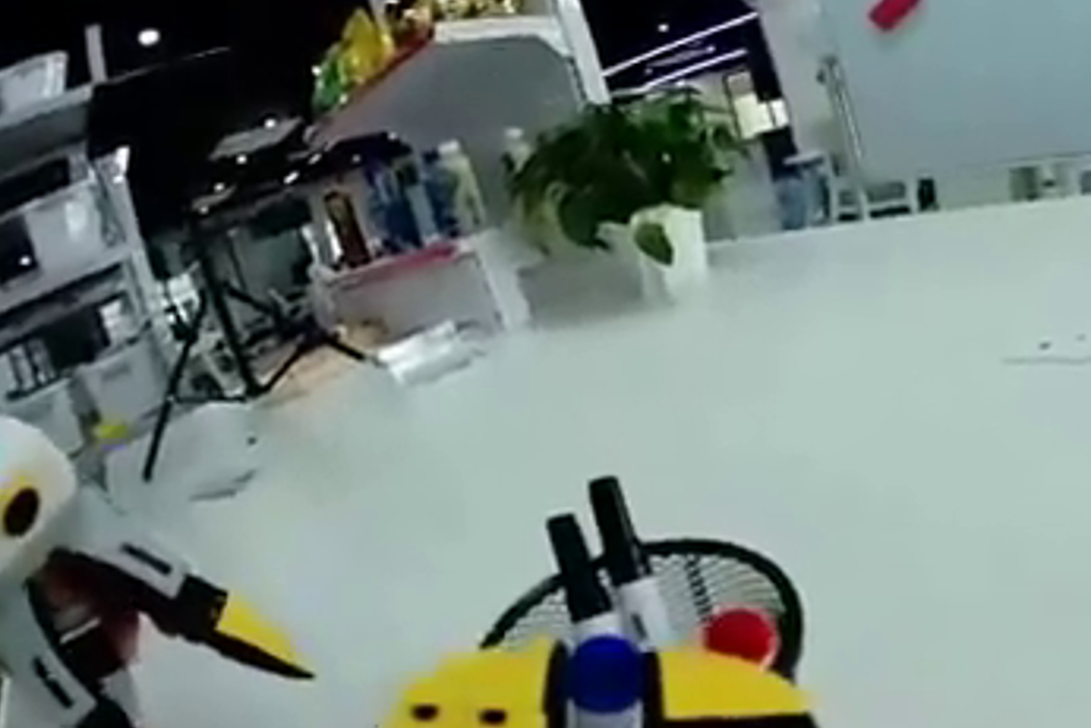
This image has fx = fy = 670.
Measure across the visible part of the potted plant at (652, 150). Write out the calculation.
Physical size ≈ 28.2 cm
Edge pixels: (594, 247), (689, 91)
Apparent size = √((689 - 594)² + (247 - 91)²) = 183 px
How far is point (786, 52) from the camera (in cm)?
489.7
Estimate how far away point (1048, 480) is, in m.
0.29
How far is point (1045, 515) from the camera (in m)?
0.27
